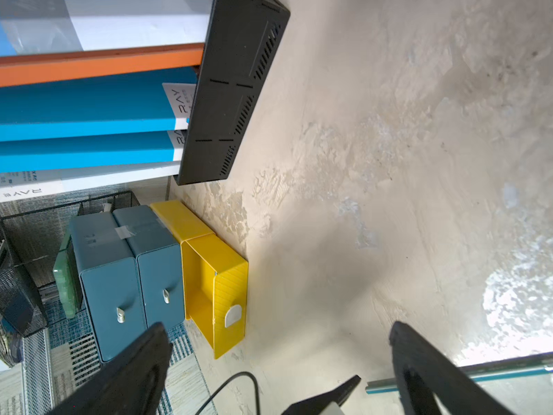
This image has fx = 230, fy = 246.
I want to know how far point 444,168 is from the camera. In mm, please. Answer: I'd say 181 mm.
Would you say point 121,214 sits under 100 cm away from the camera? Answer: Yes
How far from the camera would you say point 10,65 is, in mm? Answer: I'd say 189 mm.
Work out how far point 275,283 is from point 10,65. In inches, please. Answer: 14 in
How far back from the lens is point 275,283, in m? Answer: The camera is 0.38 m from point 275,283.
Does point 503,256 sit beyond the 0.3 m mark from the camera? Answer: No
